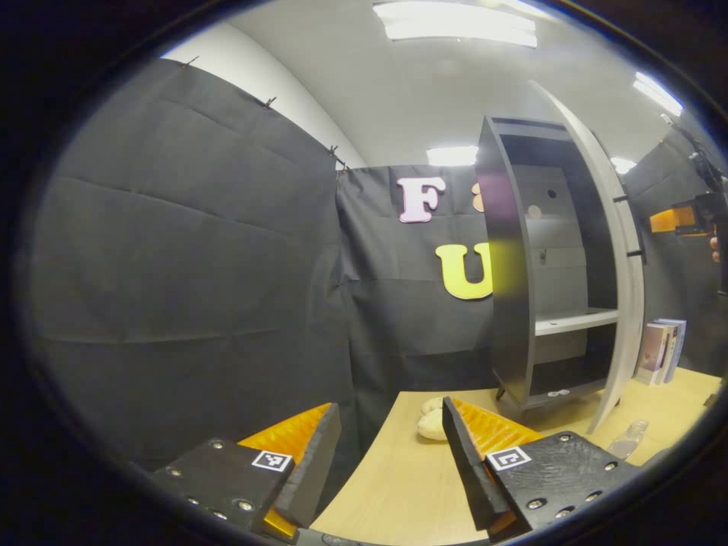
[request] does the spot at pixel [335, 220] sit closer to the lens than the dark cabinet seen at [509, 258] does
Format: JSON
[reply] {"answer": false}
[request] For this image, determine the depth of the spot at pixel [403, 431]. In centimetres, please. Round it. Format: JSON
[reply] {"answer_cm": 56}
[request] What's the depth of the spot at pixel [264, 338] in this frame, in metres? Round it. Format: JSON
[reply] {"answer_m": 0.73}
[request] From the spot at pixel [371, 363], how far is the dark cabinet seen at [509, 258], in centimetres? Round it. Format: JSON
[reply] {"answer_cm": 85}
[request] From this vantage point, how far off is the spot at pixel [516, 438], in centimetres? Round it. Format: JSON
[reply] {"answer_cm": 7}
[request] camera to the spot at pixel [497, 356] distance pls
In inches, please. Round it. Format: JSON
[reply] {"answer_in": 27}
